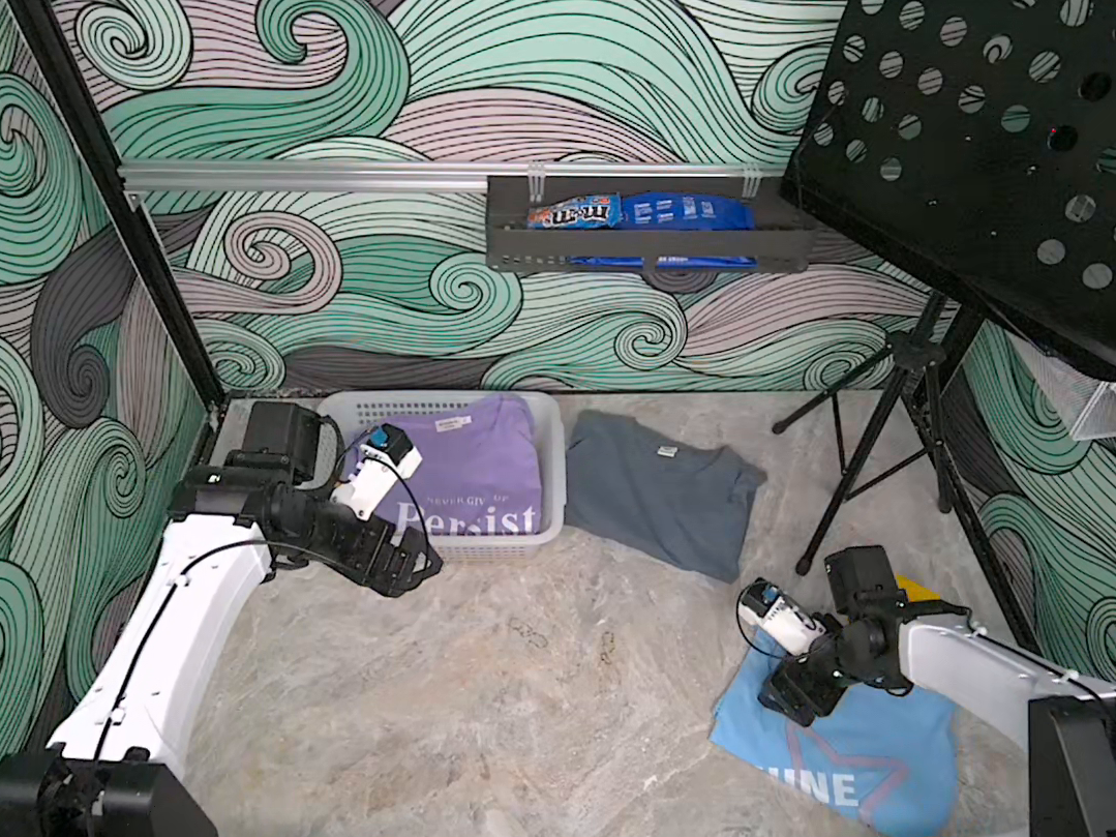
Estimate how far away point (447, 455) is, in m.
1.104
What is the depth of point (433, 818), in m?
0.821
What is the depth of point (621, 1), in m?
0.827
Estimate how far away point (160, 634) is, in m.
0.467
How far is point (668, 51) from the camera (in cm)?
87.2
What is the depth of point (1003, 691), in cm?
53.6
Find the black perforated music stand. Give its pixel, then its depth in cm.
(1024, 132), 66.4 cm
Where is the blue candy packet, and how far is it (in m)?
(669, 211), 0.937 m
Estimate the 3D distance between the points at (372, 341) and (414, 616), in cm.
47.1
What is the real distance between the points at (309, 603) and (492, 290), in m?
0.522
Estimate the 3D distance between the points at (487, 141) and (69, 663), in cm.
82.7
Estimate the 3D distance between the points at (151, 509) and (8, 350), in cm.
34.9
